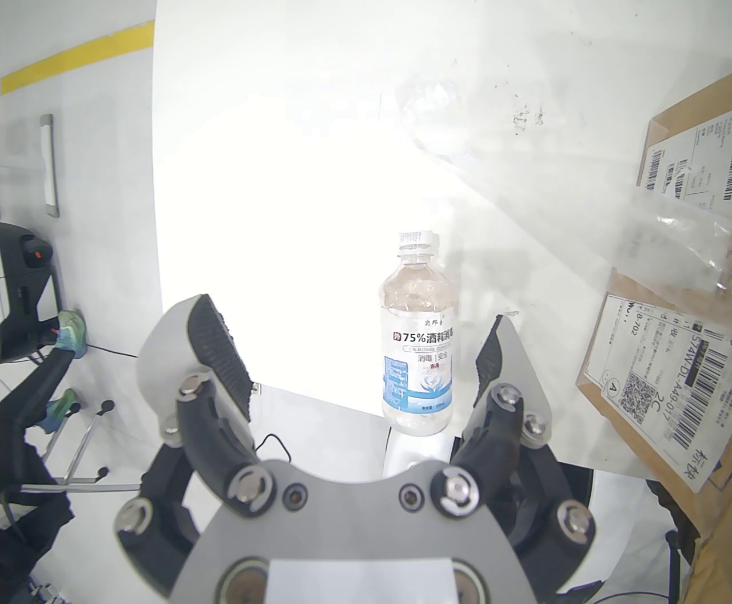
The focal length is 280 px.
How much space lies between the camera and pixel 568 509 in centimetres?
6.2

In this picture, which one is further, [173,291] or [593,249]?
[173,291]

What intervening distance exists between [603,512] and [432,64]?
87.5 centimetres

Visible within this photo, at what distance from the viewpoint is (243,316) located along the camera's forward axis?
0.34 meters

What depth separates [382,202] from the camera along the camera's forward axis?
10.37 inches

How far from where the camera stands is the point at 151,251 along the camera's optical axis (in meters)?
1.14

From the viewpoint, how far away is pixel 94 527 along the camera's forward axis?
1.81 meters

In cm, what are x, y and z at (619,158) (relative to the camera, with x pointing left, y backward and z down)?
(-21.2, -20.2, -11.8)

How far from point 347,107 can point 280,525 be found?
305 mm

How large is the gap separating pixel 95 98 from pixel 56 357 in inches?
48.18

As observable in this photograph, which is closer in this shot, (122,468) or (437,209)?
(437,209)

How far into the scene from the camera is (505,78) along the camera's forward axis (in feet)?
0.70

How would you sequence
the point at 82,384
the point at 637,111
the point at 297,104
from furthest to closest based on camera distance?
the point at 82,384 > the point at 297,104 > the point at 637,111

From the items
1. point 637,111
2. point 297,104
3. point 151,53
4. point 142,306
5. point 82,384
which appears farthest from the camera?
point 82,384

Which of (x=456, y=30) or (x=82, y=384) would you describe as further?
(x=82, y=384)

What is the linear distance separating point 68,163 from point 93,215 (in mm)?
287

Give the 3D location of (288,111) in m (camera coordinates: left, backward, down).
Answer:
(0.069, -0.268, -0.195)

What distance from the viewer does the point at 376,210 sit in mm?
267

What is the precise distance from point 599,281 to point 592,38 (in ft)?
0.64

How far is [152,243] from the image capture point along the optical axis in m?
1.13

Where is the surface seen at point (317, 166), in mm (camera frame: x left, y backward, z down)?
(40, -273, -140)

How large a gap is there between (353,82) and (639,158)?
9.89 inches

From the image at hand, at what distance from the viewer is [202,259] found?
1.110 feet
